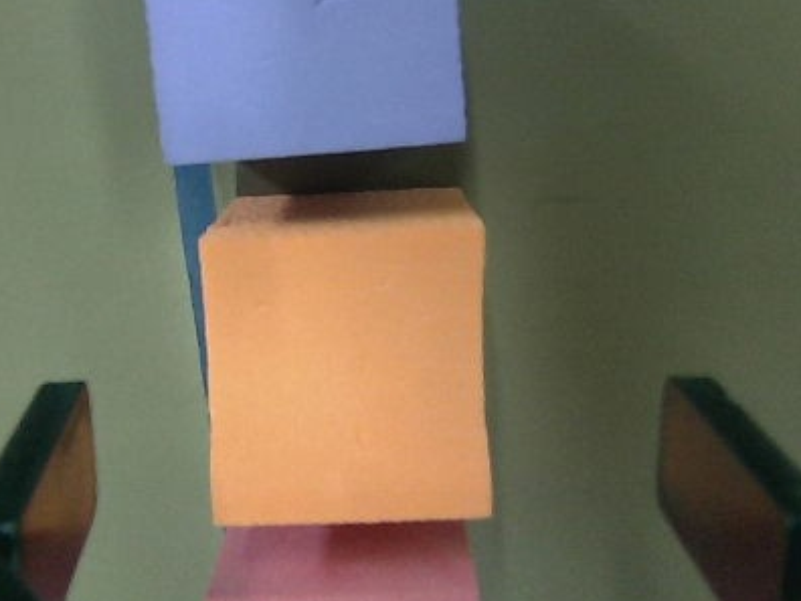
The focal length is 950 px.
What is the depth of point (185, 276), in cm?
25.4
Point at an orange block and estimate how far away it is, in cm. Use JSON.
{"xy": [342, 296], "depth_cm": 19.1}
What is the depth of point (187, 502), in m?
0.262
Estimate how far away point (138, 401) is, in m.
0.260
